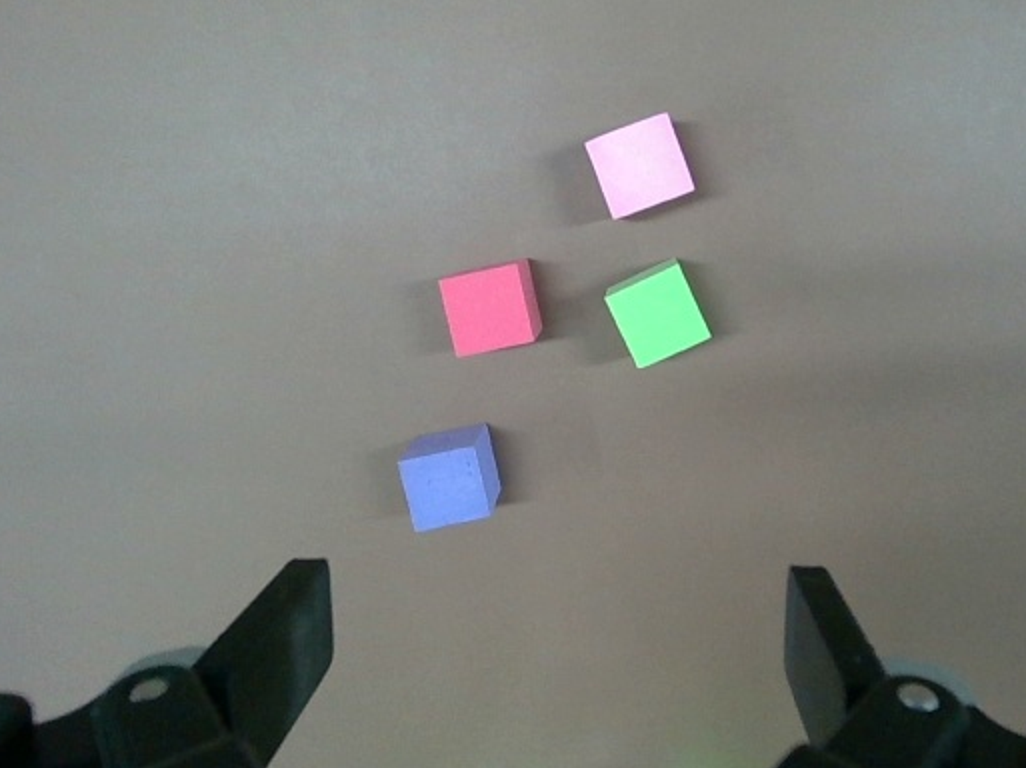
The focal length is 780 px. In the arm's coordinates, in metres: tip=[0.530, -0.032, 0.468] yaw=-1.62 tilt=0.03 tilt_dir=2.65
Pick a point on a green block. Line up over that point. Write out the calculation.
Green block: at (653, 305)
Going straight down, the gripper lands at: (605, 319)
Error right in the picture ≈ 0.037 m
Error up in the picture ≈ 0.018 m
Picture right, in the arm's axes = (cos(yaw), sin(yaw)) = (cos(-1.62), sin(-1.62)) = (-0.049, -0.999)
Picture up, in the arm's axes = (-sin(yaw), cos(yaw)) = (0.999, -0.049)
Move = error right * picture right + error up * picture up = 0.037 * (-0.049, -0.999) + 0.018 * (0.999, -0.049) = (0.016, -0.038) m
Goal = tip + move = (0.530, -0.032) + (0.016, -0.038) = (0.546, -0.070) m
Distance to move = sqrt(0.016^2 + (-0.038)^2) = 0.041 m
Lined up before the move (within 0.02 m)? 0.041 >= 0.02, so no
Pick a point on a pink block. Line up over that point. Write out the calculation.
Pink block: at (493, 313)
Going straight down, the gripper lands at: (605, 319)
Error right in the picture ≈ -0.082 m
Error up in the picture ≈ 0.014 m
Picture right, in the arm's axes = (cos(yaw), sin(yaw)) = (cos(-1.62), sin(-1.62)) = (-0.049, -0.999)
Picture up, in the arm's axes = (-sin(yaw), cos(yaw)) = (0.999, -0.049)
Move = error right * picture right + error up * picture up = -0.082 * (-0.049, -0.999) + 0.014 * (0.999, -0.049) = (0.018, 0.081) m
Goal = tip + move = (0.530, -0.032) + (0.018, 0.081) = (0.548, 0.049) m
Distance to move = sqrt(0.018^2 + 0.081^2) = 0.083 m
Lined up before the move (within 0.02 m)? 0.083 >= 0.02, so no
